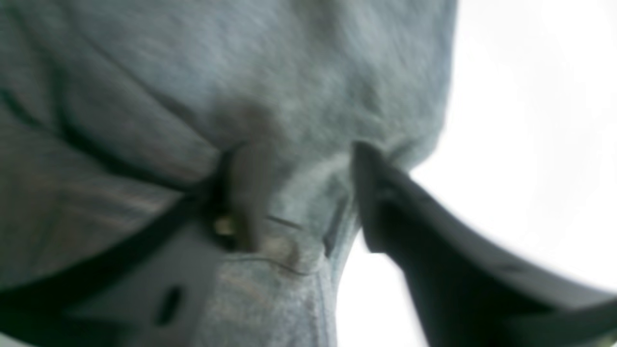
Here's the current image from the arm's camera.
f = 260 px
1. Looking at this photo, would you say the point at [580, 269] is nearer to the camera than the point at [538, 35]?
Nope
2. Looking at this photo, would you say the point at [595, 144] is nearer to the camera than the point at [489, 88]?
Nope
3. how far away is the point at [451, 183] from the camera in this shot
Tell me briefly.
That's 210 mm.
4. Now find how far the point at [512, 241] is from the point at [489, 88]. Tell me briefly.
About 135 mm apart.
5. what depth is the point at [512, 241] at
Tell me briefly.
About 231 mm.
